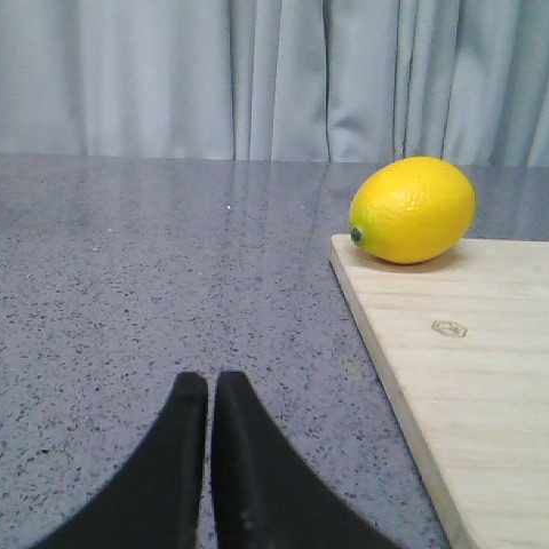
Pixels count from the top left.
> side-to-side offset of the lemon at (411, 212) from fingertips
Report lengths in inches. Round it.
right by 5 inches
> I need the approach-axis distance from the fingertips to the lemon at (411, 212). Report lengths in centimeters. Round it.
around 23 centimeters
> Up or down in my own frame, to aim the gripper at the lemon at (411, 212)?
down
